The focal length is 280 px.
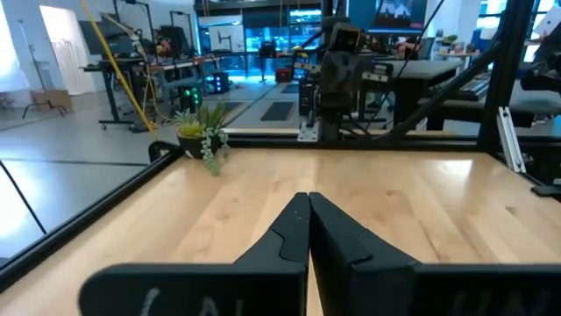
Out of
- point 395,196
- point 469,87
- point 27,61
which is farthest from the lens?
point 27,61

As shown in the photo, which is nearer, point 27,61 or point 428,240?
point 428,240

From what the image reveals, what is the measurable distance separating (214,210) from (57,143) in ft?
14.609

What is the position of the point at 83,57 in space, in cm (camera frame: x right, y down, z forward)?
(-370.1, -192.0, 522.1)

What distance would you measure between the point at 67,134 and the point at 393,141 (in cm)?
488.3

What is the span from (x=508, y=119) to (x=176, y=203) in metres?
0.703

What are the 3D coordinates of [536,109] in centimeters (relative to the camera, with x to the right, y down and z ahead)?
(68.5, -14.0, 76.0)

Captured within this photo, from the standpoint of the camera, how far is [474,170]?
1.863ft

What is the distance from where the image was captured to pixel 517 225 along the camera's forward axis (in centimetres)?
39.5

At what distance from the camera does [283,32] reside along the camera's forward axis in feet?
16.503

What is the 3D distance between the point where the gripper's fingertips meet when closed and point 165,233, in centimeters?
35.7

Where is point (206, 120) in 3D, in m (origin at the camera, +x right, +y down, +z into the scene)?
(-0.182, -0.096, 0.679)

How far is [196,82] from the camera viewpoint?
17.164ft

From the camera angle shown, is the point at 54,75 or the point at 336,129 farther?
the point at 54,75

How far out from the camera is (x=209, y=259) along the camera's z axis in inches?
13.93

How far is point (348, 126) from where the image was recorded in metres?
0.745

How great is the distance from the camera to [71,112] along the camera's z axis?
526.7 cm

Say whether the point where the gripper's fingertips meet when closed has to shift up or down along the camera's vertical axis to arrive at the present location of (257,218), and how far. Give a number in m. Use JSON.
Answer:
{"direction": "down", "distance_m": 0.068}

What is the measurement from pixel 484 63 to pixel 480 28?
172.13 inches

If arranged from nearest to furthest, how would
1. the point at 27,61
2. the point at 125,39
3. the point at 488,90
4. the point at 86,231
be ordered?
1. the point at 86,231
2. the point at 488,90
3. the point at 125,39
4. the point at 27,61

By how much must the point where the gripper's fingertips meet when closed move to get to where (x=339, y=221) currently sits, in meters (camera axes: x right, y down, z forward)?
(0.006, -0.002, -0.030)

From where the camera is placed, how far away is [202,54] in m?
5.194

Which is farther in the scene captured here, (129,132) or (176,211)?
(129,132)

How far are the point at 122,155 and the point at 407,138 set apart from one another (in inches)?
133.52

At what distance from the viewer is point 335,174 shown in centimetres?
57.2

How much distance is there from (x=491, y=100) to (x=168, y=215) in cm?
70.7

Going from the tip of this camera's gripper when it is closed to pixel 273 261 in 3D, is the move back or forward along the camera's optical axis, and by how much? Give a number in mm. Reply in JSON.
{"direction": "back", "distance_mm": 51}
